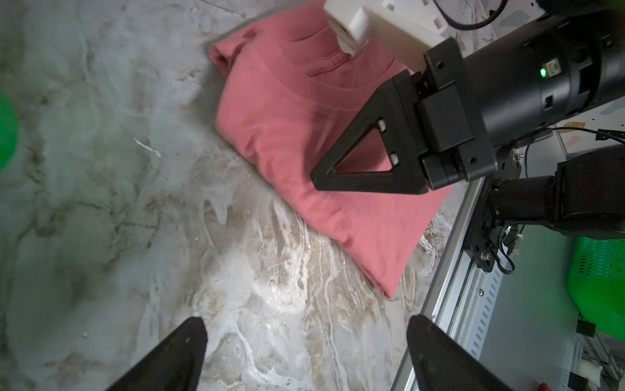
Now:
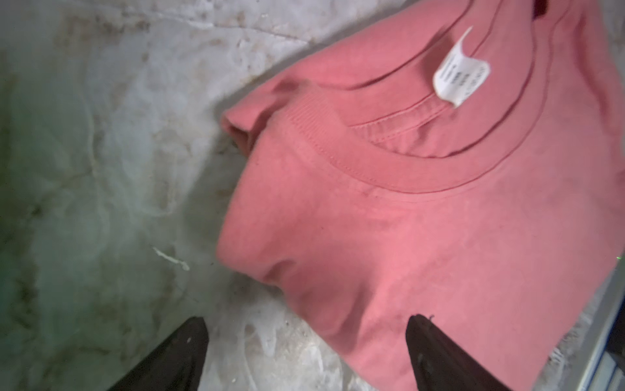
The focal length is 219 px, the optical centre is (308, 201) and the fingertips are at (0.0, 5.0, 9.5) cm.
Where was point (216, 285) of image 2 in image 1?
[181, 169]
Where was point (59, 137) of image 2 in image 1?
[60, 52]
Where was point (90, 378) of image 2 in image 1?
[87, 224]
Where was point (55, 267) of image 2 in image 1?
[58, 142]
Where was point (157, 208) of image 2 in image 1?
[135, 111]
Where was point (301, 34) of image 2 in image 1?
[235, 9]
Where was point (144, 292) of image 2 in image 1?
[127, 168]
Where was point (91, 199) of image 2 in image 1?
[86, 98]
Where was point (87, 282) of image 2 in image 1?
[83, 155]
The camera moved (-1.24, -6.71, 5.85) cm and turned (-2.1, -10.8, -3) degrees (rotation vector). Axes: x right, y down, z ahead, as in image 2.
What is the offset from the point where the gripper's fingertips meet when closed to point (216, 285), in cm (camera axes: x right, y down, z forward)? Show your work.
Match in image 1: (181, 169)
Lens distortion: small
Without the rotation = (181, 169) rotated by (2.1, 10.8, 3) degrees = (233, 159)
Disparity in y = 159 - 285 = -126 px
Pixels from centre = 159 - 201 = -42 px
Depth = (focal length * move down - pixels from centre * move ahead) / disparity = (219 * (-6.71) - (-42) * 5.85) / (-126) = (-1469.49 - (-245.7)) / (-126) = -1223.79 / (-126) = 9.7 cm
Right of the camera ~ -4.1 cm
Down from the camera ~ 3.5 cm
Offset = (right, down, depth) - fingertips = (-4.1, 3.5, 9.7) - (0.0, 5.0, 9.5) = (-4.1, -1.5, 0.2) cm
If I closed now, would that point be between the fingertips? maybe
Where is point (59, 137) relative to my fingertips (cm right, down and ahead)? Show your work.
Match in image 1: (60, 52)
Lens distortion: small
Without the rotation = (60, 52) rotated by (2.1, 10.8, 3) degrees = (141, 56)
Disparity in x = 141 - 59 = 82 px
Pixels from centre = 141 - 308 = -167 px
Depth = (focal length * move right - pixels from centre * move ahead) / disparity = (219 * (-1.24) - (-167) * 5.85) / 82 = (-271.56 - (-976.95)) / 82 = 705.39 / 82 = 8.6 cm
Right of the camera = (x - centre x) * depth / focal length = (59 - 308) * 8.6 / 219 = -9.8 cm
Down from the camera = (y - centre y) * depth / focal length = (137 - 201) * 8.6 / 219 = -2.5 cm
Offset = (right, down, depth) - fingertips = (-9.8, -2.5, 8.6) - (0.0, 5.0, 9.5) = (-9.8, -7.5, -0.9) cm
If I closed now, would that point be between the fingertips? no
